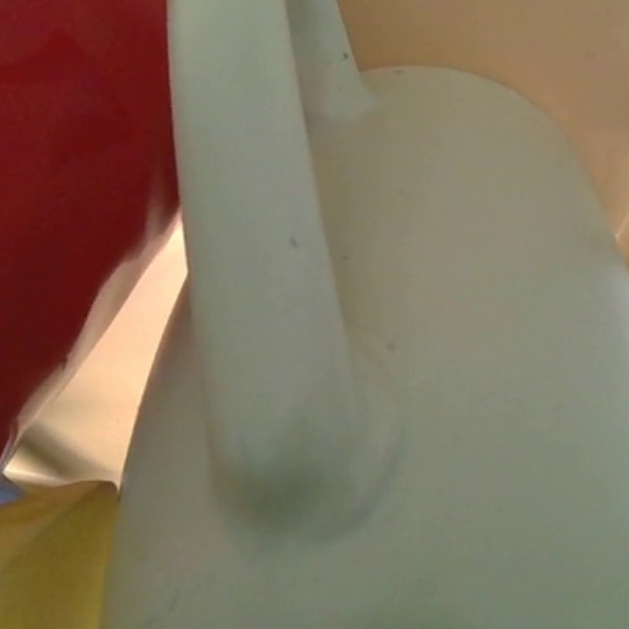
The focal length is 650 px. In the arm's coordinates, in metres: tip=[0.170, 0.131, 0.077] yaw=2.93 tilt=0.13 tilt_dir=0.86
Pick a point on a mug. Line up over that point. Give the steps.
Mug: pixel (425, 326)
Where the gripper would land: (411, 262)
Gap right in the picture ≈ 0.003 m
Gap up in the picture ≈ 0.040 m, after correcting for the viewing angle (in raw pixels, the point is below the landing spot)
Picture right, in the arm's axes = (cos(yaw), sin(yaw)) = (cos(2.93), sin(2.93)) = (-0.978, 0.210)
Picture up, in the arm's axes = (-sin(yaw), cos(yaw)) = (-0.210, -0.978)
Move = gap right × picture right + gap up × picture up = 0.003 × (-0.978, 0.210) + 0.040 × (-0.210, -0.978) = (-0.011, -0.038) m
New position = tip + move = (0.170, 0.131) + (-0.011, -0.038) = (0.159, 0.093) m
Length of the move = √((-0.011)² + (-0.038)²) = 0.040 m
Lined up before moving (within 0.02 m)? 0.040 ≥ 0.02, so no
